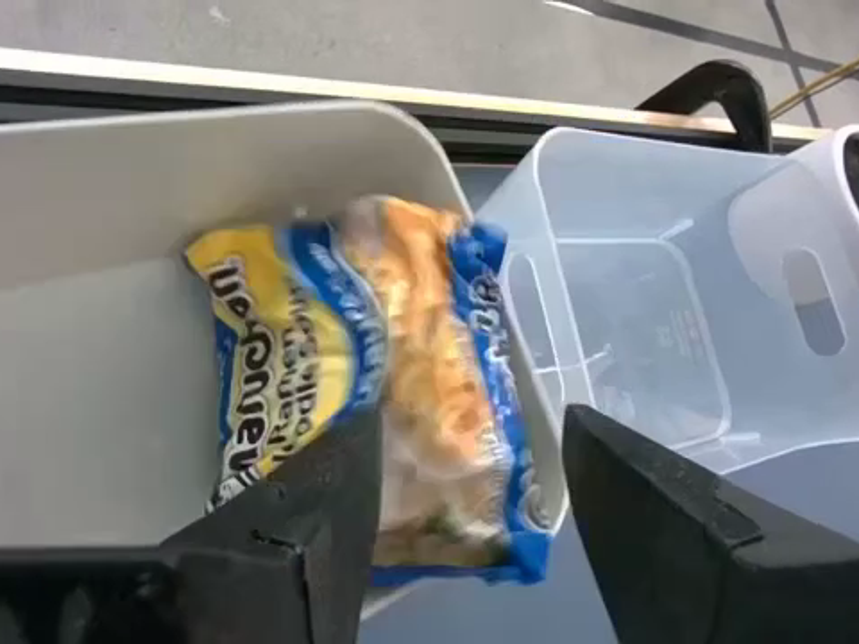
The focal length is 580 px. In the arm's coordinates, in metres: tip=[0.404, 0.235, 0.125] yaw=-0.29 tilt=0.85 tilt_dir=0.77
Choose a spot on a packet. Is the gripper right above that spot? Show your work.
Packet: pixel (373, 387)
Spot straight below the gripper: (289, 484)
Gap right in the picture ~ 0.000 m
Gap up in the picture ~ 0.020 m
Picture right, in the arm's axes = (cos(yaw), sin(yaw)) = (cos(-0.29), sin(-0.29)) = (0.958, -0.286)
Picture up, in the arm's axes = (-sin(yaw), cos(yaw)) = (0.286, 0.958)
Move = gap right * picture right + gap up * picture up = 0.000 * (0.958, -0.286) + 0.020 * (0.286, 0.958) = (0.006, 0.019) m
Goal = tip + move = (0.404, 0.235) + (0.006, 0.019) = (0.410, 0.254) m
Length of the move = sqrt(0.006**2 + 0.019**2) = 0.01992 m
Lined up (within 0.02 m)? 0.01992 < 0.02, so yes
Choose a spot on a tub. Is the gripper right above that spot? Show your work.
Tub: pixel (58, 233)
Spot straight below the gripper: (289, 484)
Gap right in the picture ~ -0.084 m
Gap up in the picture ~ 0.064 m
Picture right, in the arm's axes = (cos(yaw), sin(yaw)) = (cos(-0.29), sin(-0.29)) = (0.958, -0.286)
Picture up, in the arm's axes = (-sin(yaw), cos(yaw)) = (0.286, 0.958)
Move = gap right * picture right + gap up * picture up = -0.084 * (0.958, -0.286) + 0.064 * (0.286, 0.958) = (-0.062, 0.085) m
Goal = tip + move = (0.404, 0.235) + (-0.062, 0.085) = (0.342, 0.320) m
Length of the move = sqrt((-0.062)**2 + 0.085**2) = 0.105 m
Lined up (within 0.02 m)? 0.105 >= 0.02, so no
